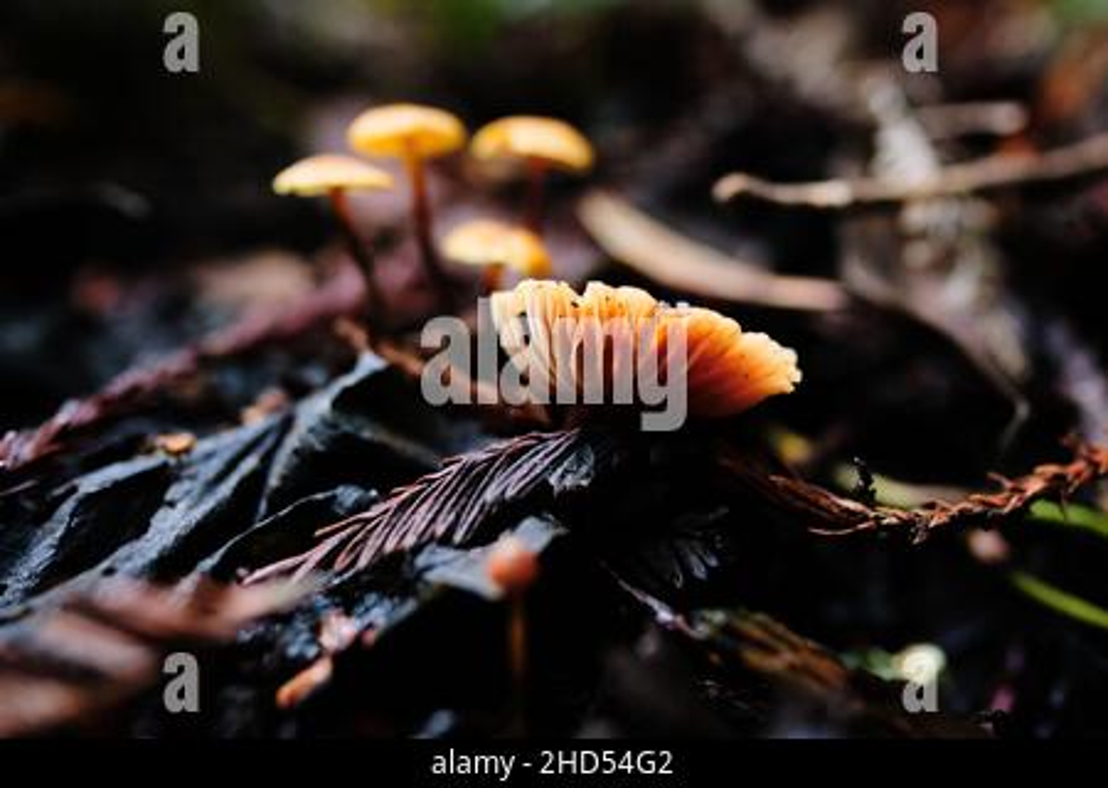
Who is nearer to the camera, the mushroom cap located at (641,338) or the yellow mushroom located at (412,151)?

From the camera's viewpoint, the closer of the mushroom cap located at (641,338) and the yellow mushroom located at (412,151) is the mushroom cap.

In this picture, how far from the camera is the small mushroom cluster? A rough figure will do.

The depth of the small mushroom cluster is 0.13 meters.

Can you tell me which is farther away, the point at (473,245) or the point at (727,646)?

Between the point at (473,245) and the point at (727,646), the more distant from the lens is the point at (473,245).

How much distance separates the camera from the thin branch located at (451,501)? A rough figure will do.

The thin branch located at (451,501) lies at roughly 0.09 meters from the camera.

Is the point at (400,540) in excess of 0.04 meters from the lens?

Yes

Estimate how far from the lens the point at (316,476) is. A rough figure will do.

The camera depth at the point at (316,476) is 0.10 meters.

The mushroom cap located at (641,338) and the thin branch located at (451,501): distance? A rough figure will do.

The estimated distance from the thin branch located at (451,501) to the mushroom cap located at (641,338) is 0.02 meters.

